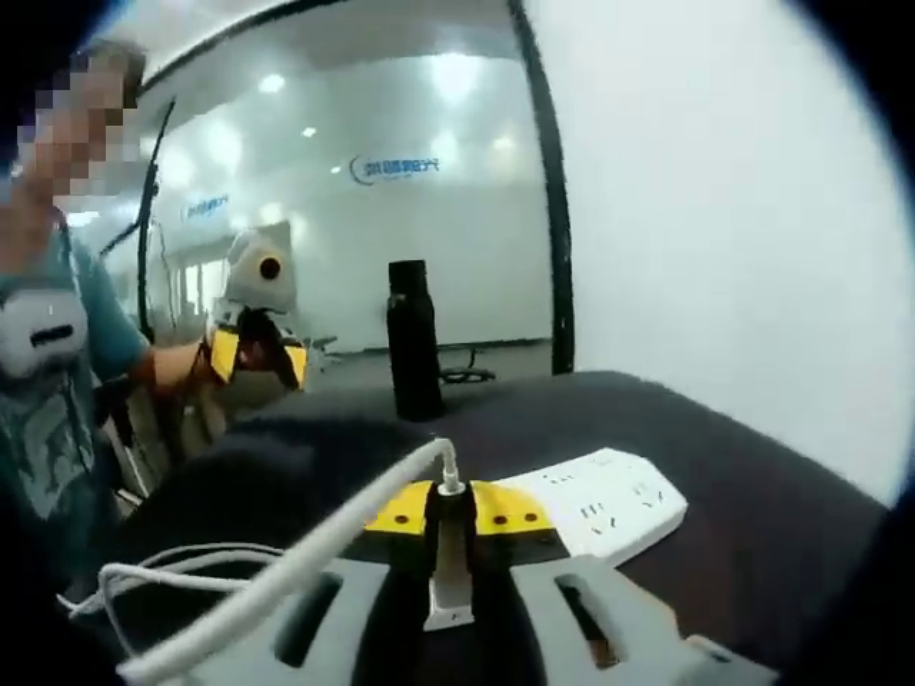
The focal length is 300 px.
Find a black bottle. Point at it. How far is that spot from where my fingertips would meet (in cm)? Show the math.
Where the fingertips would meet: at (481, 465), depth ≈ 12.8 cm
Black bottle: at (413, 342), depth ≈ 38.1 cm
Forward = object depth - fingertip depth = 38.1 - 12.8 = 25.3 cm
Right of the fingertips ≈ -6.5 cm
Down from the fingertips ≈ -5.5 cm
Straight-line distance = √(forward² + right² + down²) = √(25.3² + (-6.5)² + (-5.5)²) = 26.7 cm
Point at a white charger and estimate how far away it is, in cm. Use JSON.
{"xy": [451, 570], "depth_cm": 9.9}
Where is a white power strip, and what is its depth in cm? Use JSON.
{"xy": [606, 508], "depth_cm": 15.3}
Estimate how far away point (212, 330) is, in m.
0.178
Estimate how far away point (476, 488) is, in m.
0.103
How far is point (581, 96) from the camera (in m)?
0.502
